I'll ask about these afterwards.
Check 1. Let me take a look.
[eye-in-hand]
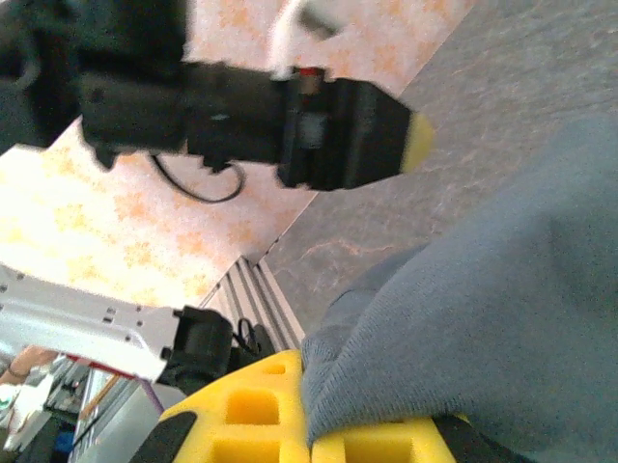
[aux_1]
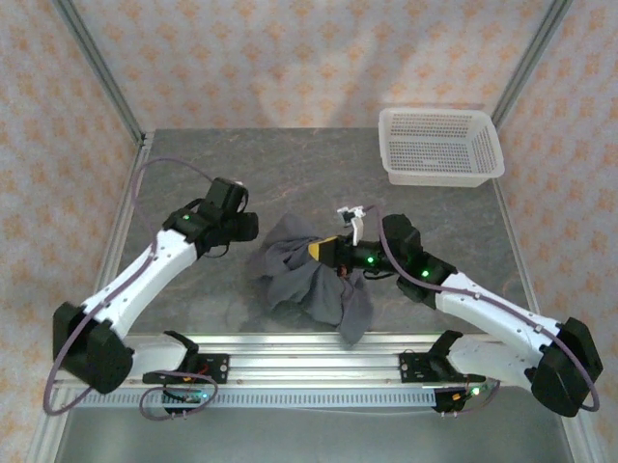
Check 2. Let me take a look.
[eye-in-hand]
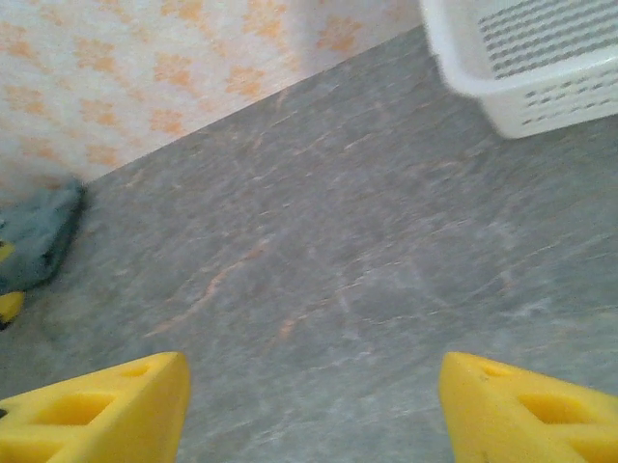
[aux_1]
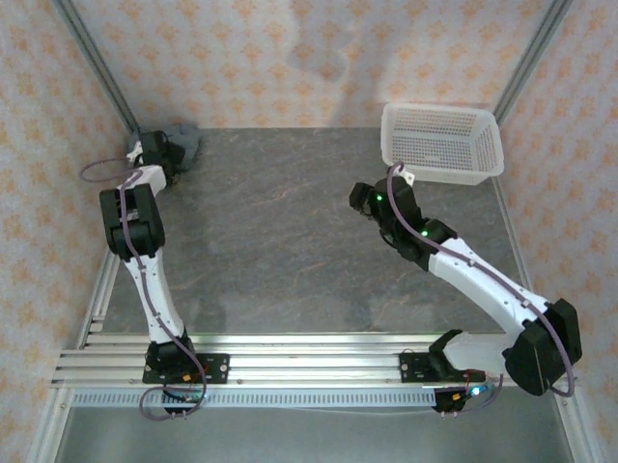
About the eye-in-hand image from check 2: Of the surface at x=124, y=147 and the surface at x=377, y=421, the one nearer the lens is the surface at x=377, y=421.
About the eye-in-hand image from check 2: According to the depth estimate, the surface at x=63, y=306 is 53.3 centimeters from the camera.
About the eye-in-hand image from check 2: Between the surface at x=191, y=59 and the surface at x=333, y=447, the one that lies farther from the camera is the surface at x=191, y=59.
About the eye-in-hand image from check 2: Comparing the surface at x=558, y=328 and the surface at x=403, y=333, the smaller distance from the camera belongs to the surface at x=558, y=328.
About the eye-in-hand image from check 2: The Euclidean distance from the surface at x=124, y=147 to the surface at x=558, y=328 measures 62.4 centimeters.
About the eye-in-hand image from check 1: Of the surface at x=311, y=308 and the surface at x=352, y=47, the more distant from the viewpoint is the surface at x=352, y=47.
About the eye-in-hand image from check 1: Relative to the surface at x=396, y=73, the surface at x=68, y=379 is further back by 37.2 centimeters.
